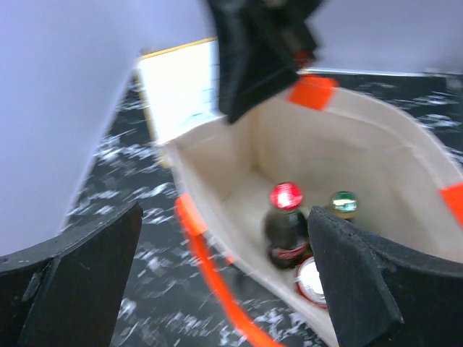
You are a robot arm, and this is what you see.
With respect to the gripper tips, the lateral displacement of the red cap at (286,195) is 0.053 meters right.
Along the gripper's pointing direction, the red cap at (286,195) lies ahead of the fingertips by 0.063 meters.
